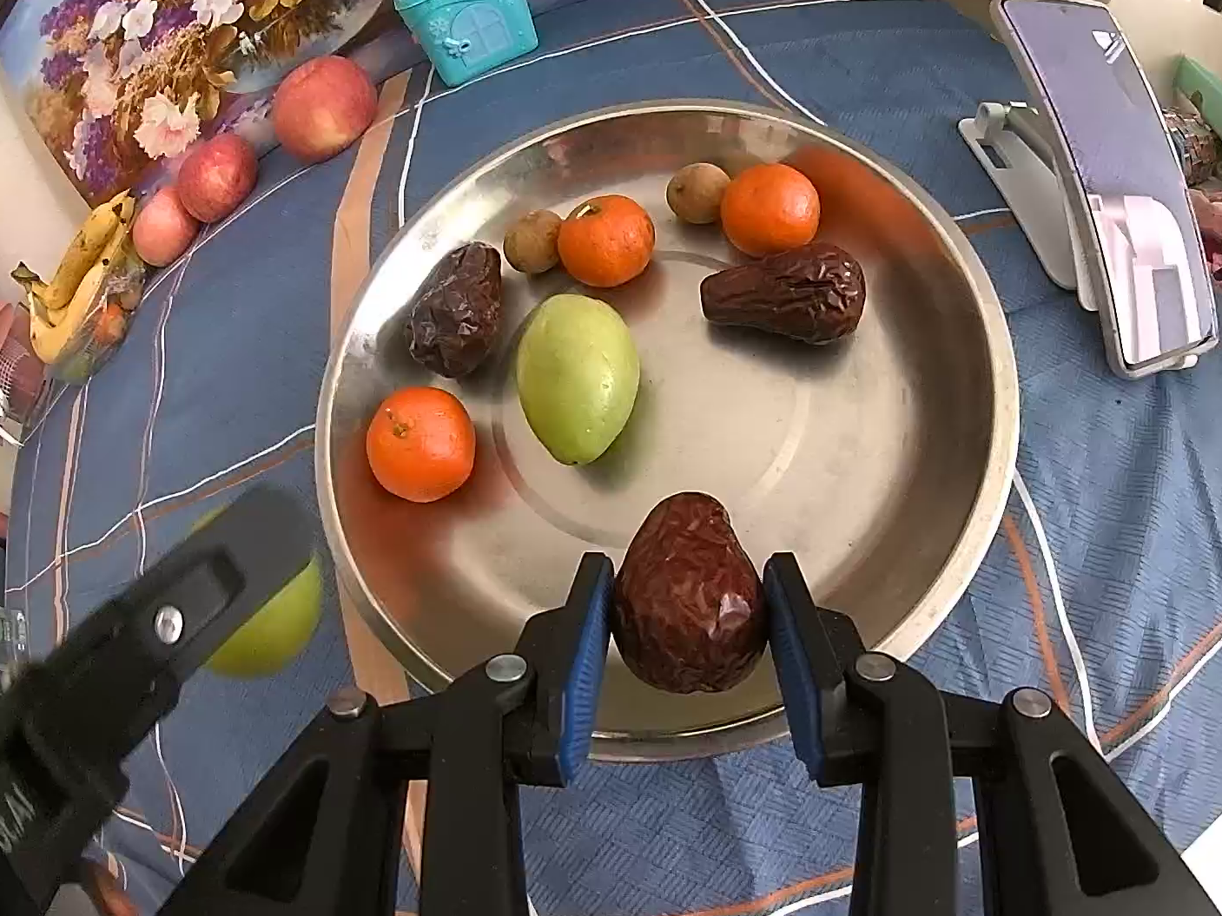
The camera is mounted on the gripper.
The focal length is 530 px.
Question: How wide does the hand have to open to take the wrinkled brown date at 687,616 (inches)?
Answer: It's about 1.3 in across.

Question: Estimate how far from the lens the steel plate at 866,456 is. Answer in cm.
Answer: I'd estimate 16.3 cm.

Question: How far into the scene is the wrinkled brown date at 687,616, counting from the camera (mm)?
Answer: That's 99 mm.

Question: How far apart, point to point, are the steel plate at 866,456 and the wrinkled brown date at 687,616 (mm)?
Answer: 90 mm

